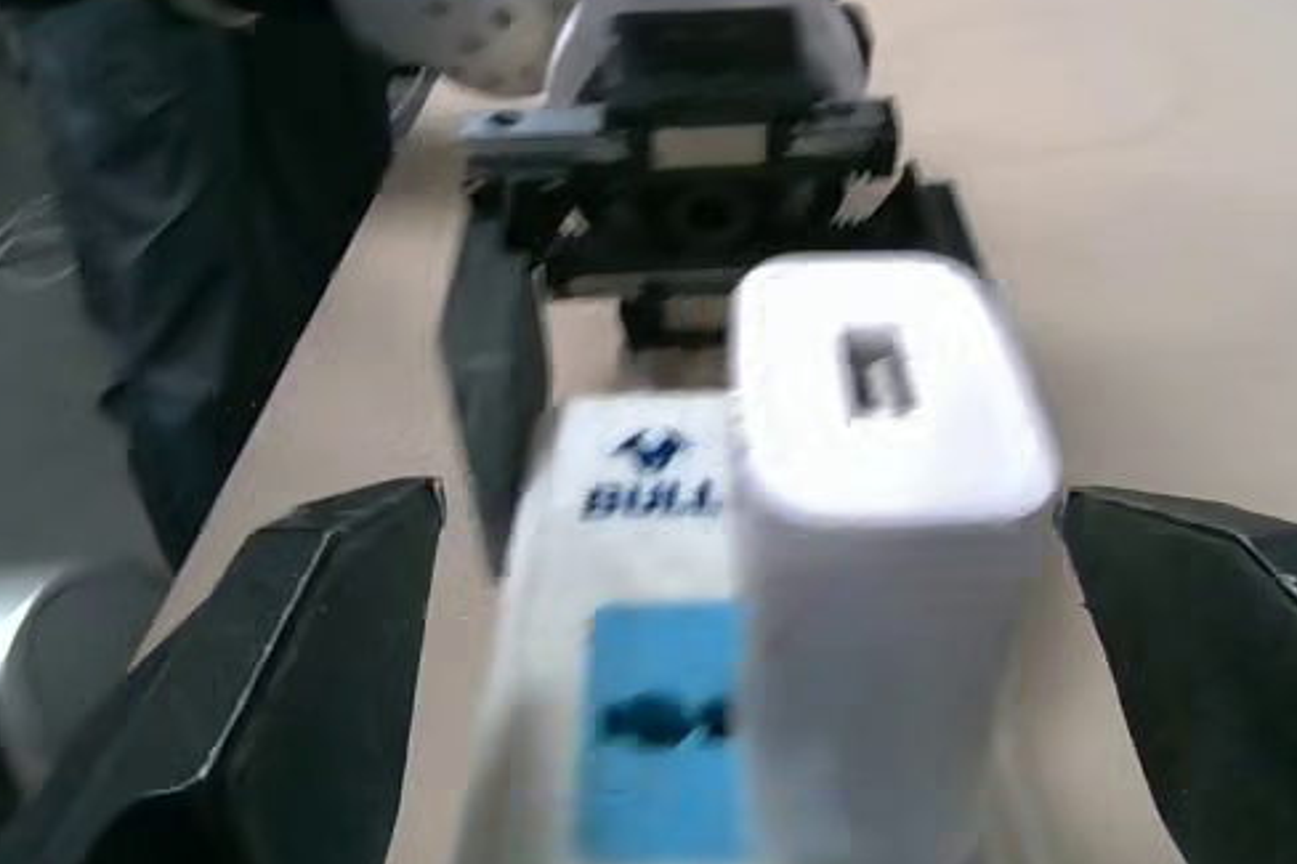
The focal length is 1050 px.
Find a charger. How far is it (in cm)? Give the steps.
Pixel: (881, 543)
Edge pixels: (734, 568), (1037, 568)
Span in the image = 1037 - 734 = 303 px
Physical span ~ 2.4 cm
Depth = focal length * physical span / span in the image = 1050 * 2.4 / 303 = 8.3 cm
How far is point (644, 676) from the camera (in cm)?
12.0
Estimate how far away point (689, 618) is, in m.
0.12
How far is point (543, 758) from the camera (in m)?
0.11
